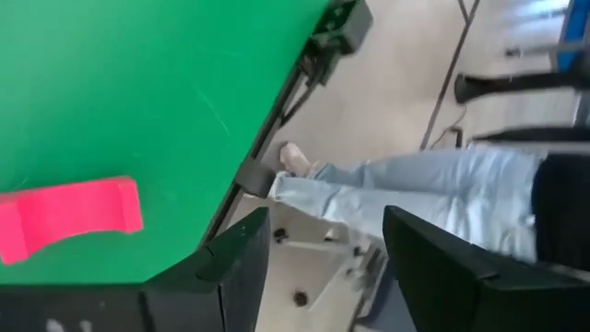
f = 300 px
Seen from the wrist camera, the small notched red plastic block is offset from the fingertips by 14 cm to the left.
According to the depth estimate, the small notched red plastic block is 16 cm from the camera.
